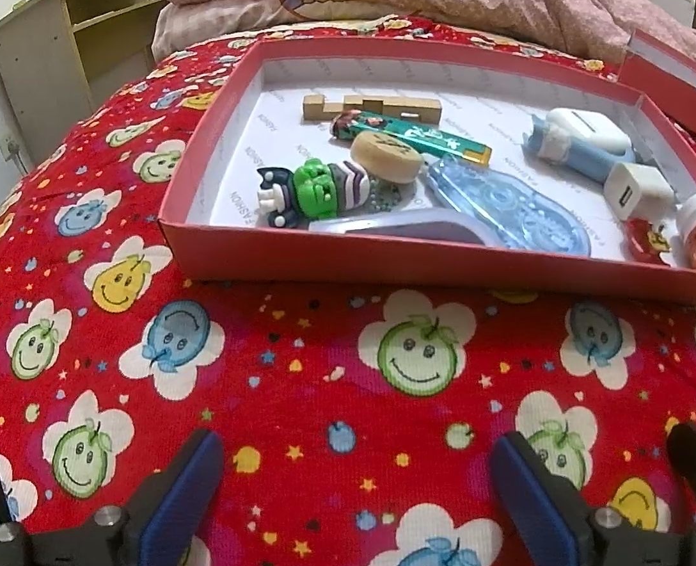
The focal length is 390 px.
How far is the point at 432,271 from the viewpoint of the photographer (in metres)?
0.130

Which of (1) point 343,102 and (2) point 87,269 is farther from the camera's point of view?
(1) point 343,102

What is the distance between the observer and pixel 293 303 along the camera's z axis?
0.139 metres

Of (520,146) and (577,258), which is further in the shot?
(520,146)

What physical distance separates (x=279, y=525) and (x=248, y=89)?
22.1 centimetres

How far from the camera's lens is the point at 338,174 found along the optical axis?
151mm

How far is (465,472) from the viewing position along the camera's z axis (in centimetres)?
10.5

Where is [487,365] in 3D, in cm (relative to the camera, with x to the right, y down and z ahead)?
(4.7, 2.7, 12.5)

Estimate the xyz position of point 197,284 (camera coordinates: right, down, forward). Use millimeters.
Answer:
(-59, 0, 146)

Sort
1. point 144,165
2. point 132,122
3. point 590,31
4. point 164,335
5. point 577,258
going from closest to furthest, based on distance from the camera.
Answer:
point 577,258 → point 164,335 → point 144,165 → point 132,122 → point 590,31

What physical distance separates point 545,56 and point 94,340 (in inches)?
21.82

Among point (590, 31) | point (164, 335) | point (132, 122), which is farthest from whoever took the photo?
point (590, 31)

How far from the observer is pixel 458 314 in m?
0.136

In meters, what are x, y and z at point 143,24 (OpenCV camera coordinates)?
(-0.966, -1.270, 1.392)

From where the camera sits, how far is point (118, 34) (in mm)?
1209

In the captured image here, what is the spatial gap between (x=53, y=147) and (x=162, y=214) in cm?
141.6

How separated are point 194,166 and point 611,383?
0.605 ft

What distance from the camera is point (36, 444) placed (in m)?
0.105

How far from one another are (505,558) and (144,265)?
0.569 ft

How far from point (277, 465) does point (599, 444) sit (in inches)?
4.27

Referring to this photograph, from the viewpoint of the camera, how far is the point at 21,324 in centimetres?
13.4

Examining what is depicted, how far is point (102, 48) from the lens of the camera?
114.2 cm

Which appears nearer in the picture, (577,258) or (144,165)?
(577,258)
